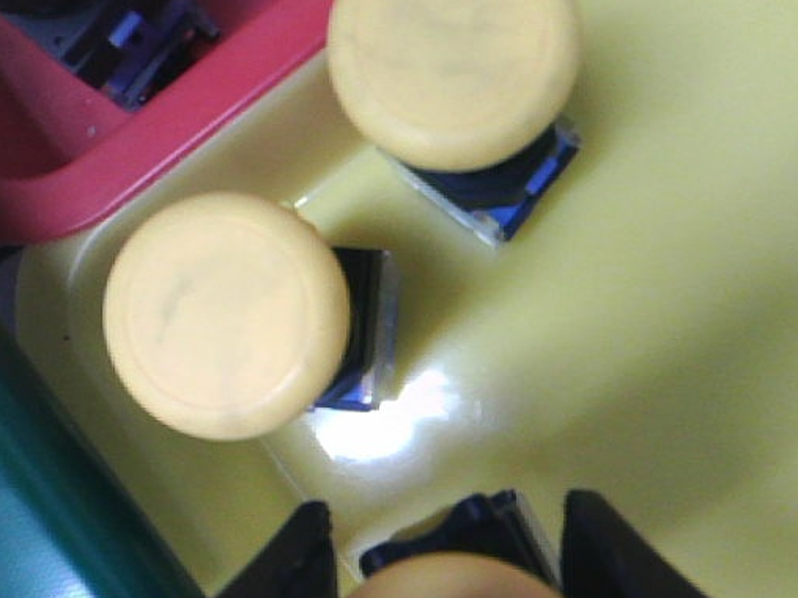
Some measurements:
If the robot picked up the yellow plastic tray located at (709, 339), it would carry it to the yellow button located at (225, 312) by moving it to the left in the frame.
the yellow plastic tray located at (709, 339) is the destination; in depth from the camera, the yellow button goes farther
